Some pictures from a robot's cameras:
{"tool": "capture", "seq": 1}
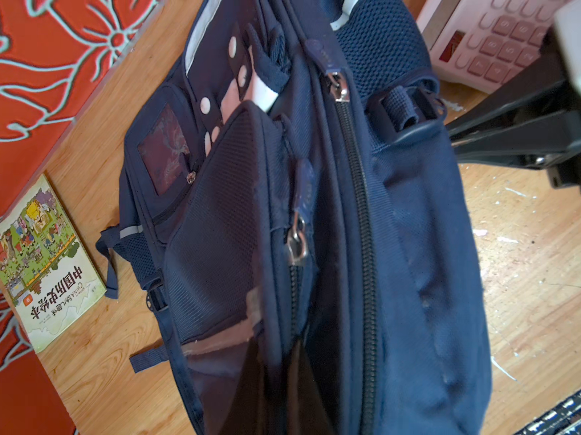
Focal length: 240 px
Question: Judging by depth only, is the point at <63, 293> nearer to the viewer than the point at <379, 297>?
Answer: No.

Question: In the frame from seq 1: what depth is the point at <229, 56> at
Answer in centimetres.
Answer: About 18.8 centimetres.

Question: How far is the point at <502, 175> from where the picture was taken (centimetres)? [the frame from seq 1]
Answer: About 29.5 centimetres.

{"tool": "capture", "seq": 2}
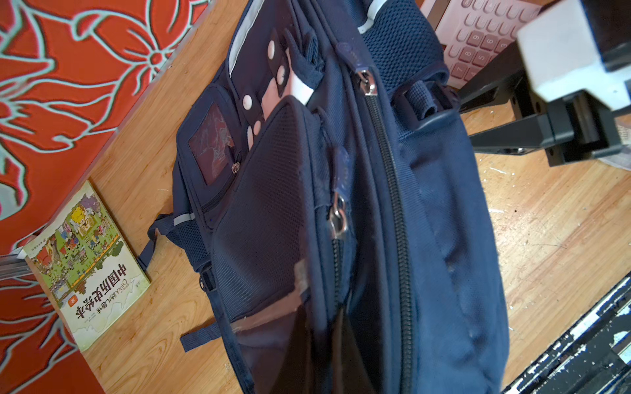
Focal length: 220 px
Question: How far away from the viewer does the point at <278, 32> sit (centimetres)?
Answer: About 19.5 centimetres.

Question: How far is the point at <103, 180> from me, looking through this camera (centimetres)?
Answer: About 43.3 centimetres.

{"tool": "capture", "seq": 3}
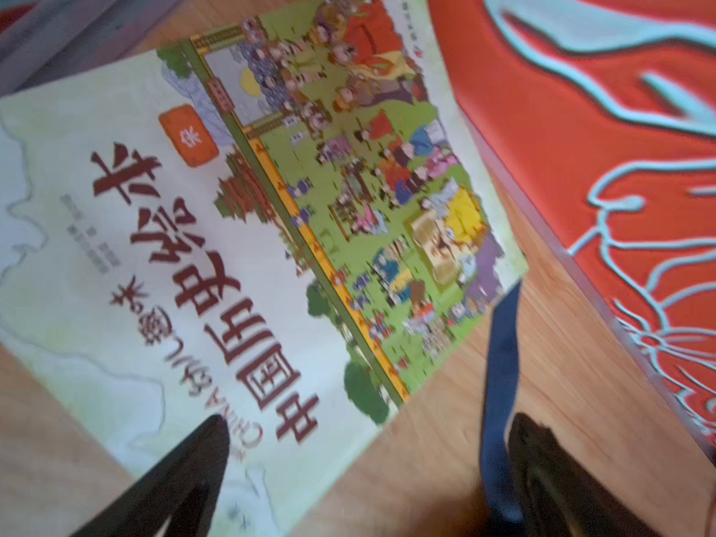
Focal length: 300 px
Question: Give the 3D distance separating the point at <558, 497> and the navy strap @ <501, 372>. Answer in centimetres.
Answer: About 15.6 centimetres.

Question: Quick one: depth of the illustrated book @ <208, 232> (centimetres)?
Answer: About 13.0 centimetres.

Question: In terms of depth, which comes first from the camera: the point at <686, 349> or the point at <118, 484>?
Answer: The point at <118, 484>.

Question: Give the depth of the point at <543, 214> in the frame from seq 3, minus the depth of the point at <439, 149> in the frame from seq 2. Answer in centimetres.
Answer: 12.6 centimetres.

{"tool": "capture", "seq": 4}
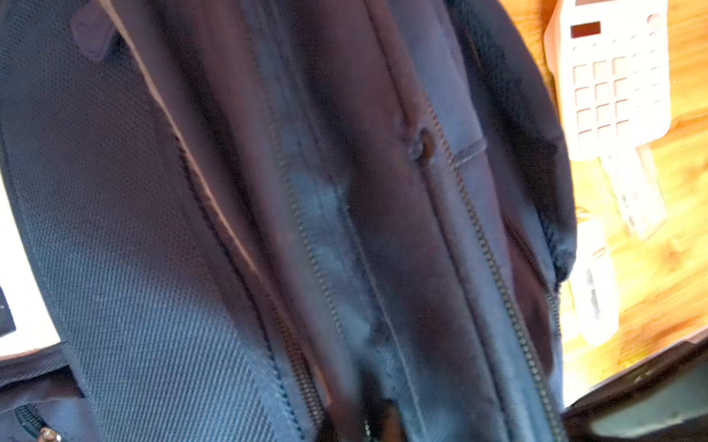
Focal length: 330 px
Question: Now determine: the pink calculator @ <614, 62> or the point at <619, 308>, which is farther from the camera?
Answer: The point at <619, 308>.

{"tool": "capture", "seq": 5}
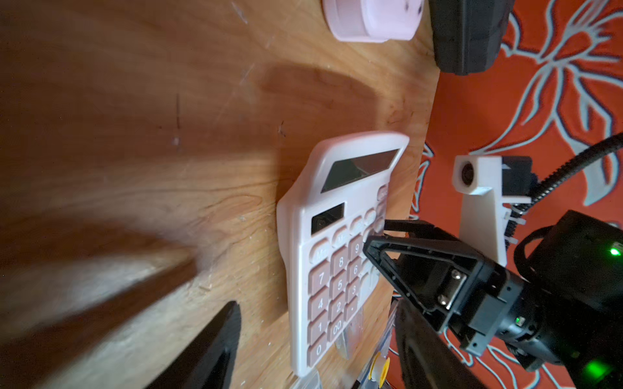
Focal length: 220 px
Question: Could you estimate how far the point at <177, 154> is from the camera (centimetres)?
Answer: About 8.2 centimetres.

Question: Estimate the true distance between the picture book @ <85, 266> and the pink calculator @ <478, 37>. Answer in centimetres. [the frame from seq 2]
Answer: About 74.1 centimetres.

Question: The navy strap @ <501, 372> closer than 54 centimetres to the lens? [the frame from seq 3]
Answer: Yes.

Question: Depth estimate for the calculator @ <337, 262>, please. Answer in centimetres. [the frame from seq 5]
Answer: About 14.8 centimetres.

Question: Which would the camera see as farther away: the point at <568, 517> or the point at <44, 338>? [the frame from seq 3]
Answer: The point at <44, 338>.

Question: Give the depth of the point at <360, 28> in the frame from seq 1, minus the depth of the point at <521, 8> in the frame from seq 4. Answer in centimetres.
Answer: -12.5 centimetres.

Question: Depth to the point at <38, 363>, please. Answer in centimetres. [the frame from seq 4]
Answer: About 17.1 centimetres.

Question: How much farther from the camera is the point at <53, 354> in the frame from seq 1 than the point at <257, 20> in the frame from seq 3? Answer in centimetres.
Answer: 27.6 centimetres.

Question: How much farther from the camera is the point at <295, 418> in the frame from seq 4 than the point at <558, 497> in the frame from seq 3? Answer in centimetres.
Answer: 3.7 centimetres.

